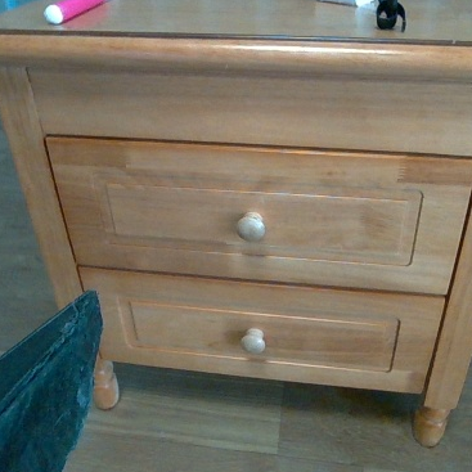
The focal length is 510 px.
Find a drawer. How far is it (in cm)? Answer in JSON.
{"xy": [346, 220], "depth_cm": 45.2}
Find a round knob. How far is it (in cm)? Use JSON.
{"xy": [250, 226], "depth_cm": 44.9}
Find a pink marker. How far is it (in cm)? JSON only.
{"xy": [61, 12], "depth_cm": 42.1}
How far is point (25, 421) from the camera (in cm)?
7.5
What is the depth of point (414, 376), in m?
0.551
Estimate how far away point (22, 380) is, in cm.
7.5
